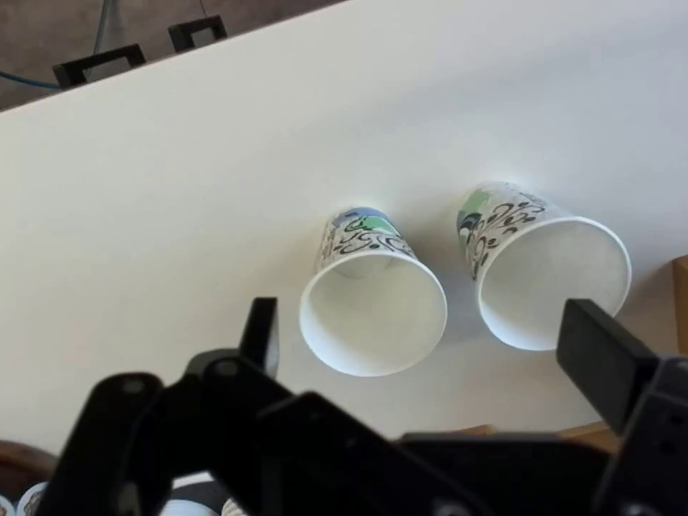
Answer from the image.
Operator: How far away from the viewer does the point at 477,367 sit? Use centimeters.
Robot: The depth is 47.0 cm.
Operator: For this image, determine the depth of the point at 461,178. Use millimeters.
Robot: I'd say 391 mm.
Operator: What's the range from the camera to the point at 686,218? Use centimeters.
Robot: Somewhere near 41.6 cm.
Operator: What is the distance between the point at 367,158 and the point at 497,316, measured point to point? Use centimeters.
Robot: That's roughly 14.3 cm.
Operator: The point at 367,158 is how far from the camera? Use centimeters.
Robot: Roughly 38.2 cm.
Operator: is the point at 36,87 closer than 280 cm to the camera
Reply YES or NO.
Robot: YES.
